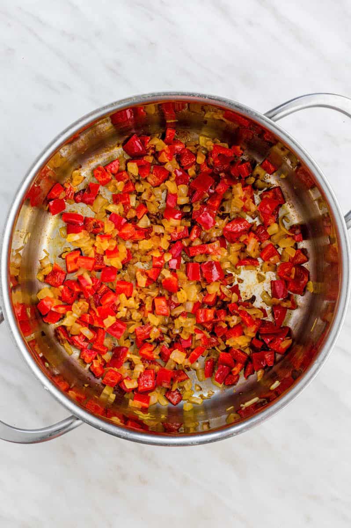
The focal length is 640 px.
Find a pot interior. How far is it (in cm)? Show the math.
Pixel: (298, 210)
Edges: (37, 171), (319, 350)
Apparent span = sqrt((319 - 37)**2 + (350 - 171)**2) = 334 px
Real span ~ 23.5 cm
Depth = focal length * real span / apparent span = 640 * 23.5 / 334 = 45.0 cm
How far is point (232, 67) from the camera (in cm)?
47.2
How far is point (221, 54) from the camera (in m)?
0.472
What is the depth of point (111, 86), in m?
0.469
